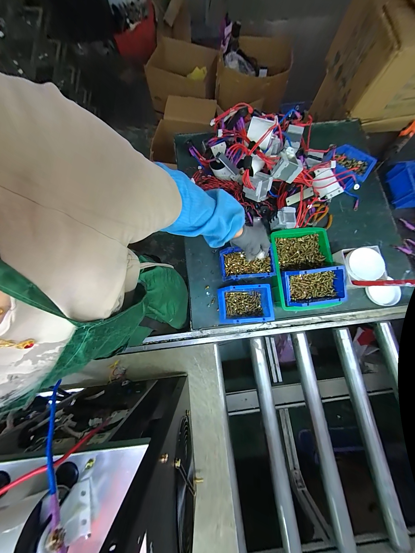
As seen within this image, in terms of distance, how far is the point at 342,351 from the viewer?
0.60 m

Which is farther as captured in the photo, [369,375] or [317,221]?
[369,375]

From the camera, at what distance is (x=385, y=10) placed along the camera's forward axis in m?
0.65

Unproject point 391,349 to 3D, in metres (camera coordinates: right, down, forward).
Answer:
(0.616, 0.243, 0.607)

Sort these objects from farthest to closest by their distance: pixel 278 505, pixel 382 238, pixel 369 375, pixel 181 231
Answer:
pixel 369 375, pixel 382 238, pixel 278 505, pixel 181 231

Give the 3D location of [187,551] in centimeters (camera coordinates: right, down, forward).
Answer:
(-3.3, 45.8, 30.2)

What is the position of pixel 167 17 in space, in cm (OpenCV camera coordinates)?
(-36.7, -238.0, 166.7)

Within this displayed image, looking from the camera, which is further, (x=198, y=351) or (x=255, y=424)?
(x=255, y=424)

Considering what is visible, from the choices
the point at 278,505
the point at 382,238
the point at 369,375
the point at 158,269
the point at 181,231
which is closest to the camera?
the point at 181,231

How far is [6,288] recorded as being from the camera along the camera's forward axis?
128 millimetres

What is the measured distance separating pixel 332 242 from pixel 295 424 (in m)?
1.15

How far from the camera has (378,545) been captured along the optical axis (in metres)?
0.49

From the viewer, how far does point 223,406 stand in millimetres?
554

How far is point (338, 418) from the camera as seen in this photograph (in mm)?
1141

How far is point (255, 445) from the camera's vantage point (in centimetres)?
111.7

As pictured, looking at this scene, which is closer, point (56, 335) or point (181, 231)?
point (56, 335)

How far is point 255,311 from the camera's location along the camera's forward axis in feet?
1.90

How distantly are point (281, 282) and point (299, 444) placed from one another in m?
1.16

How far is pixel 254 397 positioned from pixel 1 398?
2.593 ft

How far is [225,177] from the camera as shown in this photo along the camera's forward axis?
24.86 inches

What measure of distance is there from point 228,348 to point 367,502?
0.92 m

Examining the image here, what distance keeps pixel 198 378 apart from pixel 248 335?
0.664 ft

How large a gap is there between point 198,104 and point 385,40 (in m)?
0.99
